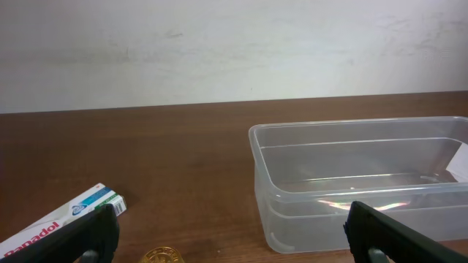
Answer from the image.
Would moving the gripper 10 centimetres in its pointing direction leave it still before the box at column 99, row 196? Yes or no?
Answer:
Yes
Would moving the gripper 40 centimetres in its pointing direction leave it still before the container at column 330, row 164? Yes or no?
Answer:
No
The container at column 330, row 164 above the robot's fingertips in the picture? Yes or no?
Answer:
Yes
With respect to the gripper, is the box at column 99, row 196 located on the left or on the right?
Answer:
left
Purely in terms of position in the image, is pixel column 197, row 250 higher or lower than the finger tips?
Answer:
Lower
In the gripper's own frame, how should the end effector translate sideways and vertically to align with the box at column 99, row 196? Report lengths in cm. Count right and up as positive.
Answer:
(-17.3, -13.5)
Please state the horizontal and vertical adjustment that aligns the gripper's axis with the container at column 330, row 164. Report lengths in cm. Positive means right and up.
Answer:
(14.1, -12.3)
